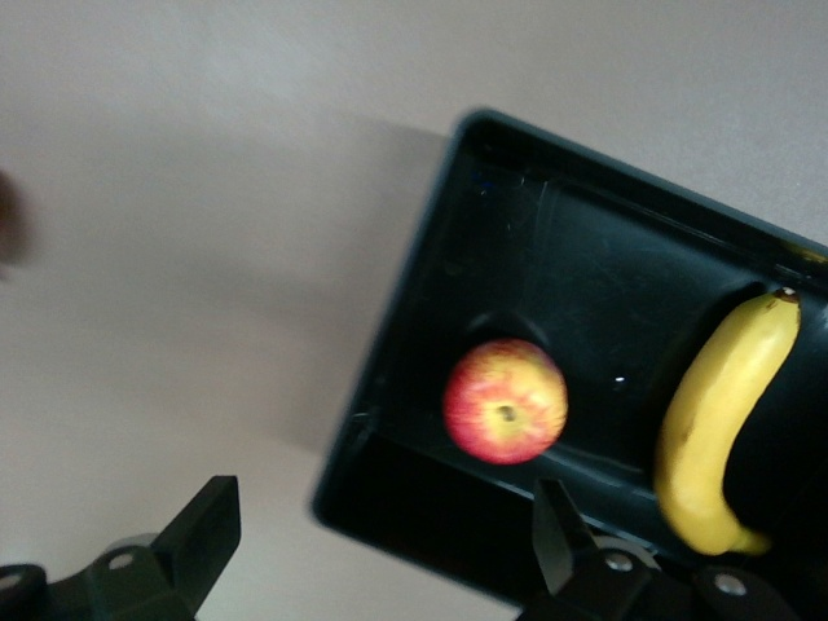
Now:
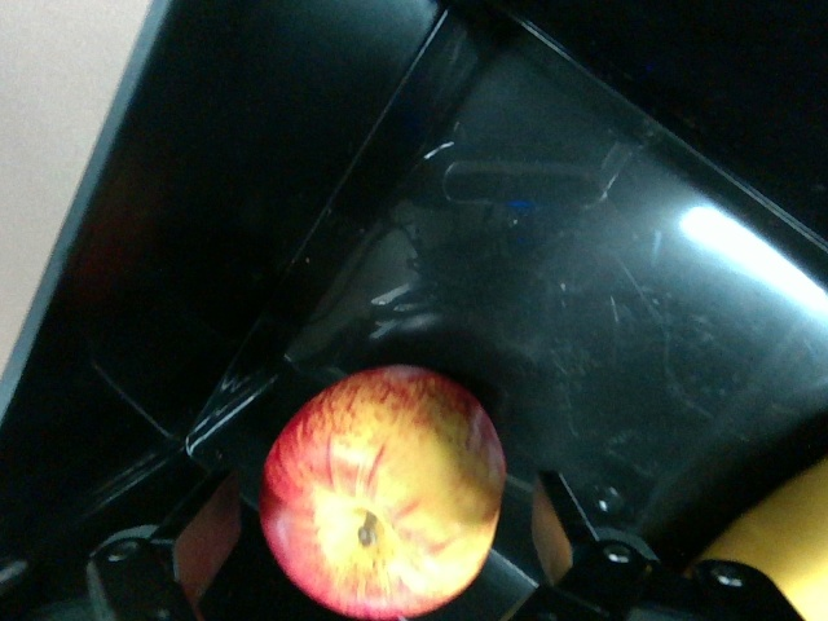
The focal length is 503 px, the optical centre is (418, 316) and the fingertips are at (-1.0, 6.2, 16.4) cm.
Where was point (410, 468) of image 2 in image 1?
[523, 377]
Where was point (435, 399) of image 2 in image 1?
[520, 348]
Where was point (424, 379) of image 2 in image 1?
[509, 341]
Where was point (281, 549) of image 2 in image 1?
[465, 438]
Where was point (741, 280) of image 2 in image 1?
[652, 253]
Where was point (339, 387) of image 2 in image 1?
[469, 356]
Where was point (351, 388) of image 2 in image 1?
[477, 354]
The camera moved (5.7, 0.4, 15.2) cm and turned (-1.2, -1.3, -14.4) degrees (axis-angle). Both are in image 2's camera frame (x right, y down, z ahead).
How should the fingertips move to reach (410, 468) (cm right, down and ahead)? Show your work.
In image 1: (523, 377)
Lens distortion: small
Without the rotation = (523, 377) rotated by (1.2, 1.3, 14.4) degrees = (517, 392)
Parallax in x = 517 - 410 = 107 px
Pixels from centre = 517 - 418 = 99 px
Depth = (focal length · move right - pixels from centre · move ahead) / parallax = (503 · 5.7 - 99 · 15.2) / 107 = (2867.1 - 1504.8) / 107 = 1362.3 / 107 = 12.7 cm
Right of the camera = (x - centre x) · depth / focal length = (410 - 418) · 12.7 / 503 = -0.2 cm
Down from the camera = (y - centre y) · depth / focal length = (468 - 316) · 12.7 / 503 = 3.8 cm
Offset = (right, down, depth) - fingertips = (-0.2, 3.8, 12.7) - (-1.0, 6.2, 16.4) = (0.8, -2.4, -3.7) cm
Would closing now pinch that exact spot? no
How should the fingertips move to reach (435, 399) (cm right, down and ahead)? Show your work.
In image 1: (520, 348)
Lens distortion: small
Without the rotation = (520, 348) rotated by (1.2, 1.3, 14.4) degrees = (522, 364)
Parallax in x = 522 - 435 = 87 px
Pixels from centre = 522 - 418 = 104 px
Depth = (focal length · move right - pixels from centre · move ahead) / parallax = (503 · 5.7 - 104 · 15.2) / 87 = (2867.1 - 1580.8) / 87 = 1286.3 / 87 = 14.8 cm
Right of the camera = (x - centre x) · depth / focal length = (435 - 418) · 14.8 / 503 = 0.5 cm
Down from the camera = (y - centre y) · depth / focal length = (399 - 316) · 14.8 / 503 = 2.4 cm
Offset = (right, down, depth) - fingertips = (0.5, 2.4, 14.8) - (-1.0, 6.2, 16.4) = (1.5, -3.8, -1.6) cm
Would closing now pinch that exact spot? no
